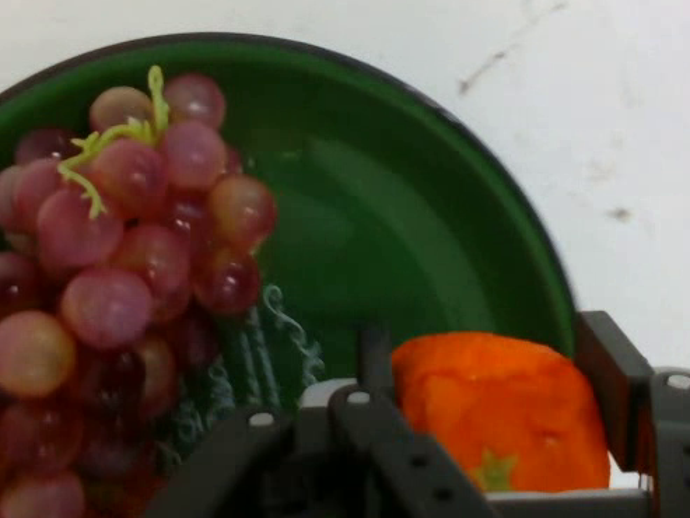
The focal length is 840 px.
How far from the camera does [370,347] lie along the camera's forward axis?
0.17m

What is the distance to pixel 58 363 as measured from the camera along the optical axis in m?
0.20

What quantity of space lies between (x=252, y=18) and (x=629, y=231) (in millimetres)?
151

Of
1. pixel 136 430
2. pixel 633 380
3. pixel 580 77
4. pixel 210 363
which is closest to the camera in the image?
pixel 633 380

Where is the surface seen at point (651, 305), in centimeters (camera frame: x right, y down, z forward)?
(10.6, 1.6, 29.5)

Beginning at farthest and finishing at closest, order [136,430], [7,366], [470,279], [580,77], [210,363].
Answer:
[580,77] → [470,279] → [210,363] → [136,430] → [7,366]

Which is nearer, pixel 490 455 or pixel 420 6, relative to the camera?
pixel 490 455

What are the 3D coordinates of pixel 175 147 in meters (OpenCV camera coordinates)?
(-0.047, -0.031, 0.238)

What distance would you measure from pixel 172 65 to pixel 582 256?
15.2 centimetres

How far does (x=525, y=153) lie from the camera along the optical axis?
299mm

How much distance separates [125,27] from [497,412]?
19.7 centimetres

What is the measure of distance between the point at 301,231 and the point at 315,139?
0.03 metres

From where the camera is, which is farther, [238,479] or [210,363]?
[210,363]

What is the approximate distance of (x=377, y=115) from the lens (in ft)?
0.89

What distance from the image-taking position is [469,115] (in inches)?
11.79

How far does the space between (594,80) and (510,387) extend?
0.17 meters

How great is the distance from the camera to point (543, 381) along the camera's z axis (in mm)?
176

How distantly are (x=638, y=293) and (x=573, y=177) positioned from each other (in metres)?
0.05

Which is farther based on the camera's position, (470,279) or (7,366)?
(470,279)

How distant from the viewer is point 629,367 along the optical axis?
16.2cm

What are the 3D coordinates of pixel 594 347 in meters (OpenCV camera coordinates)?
(0.053, 0.019, 0.179)

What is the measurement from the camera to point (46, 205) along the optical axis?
0.21m

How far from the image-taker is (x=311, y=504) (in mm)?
145
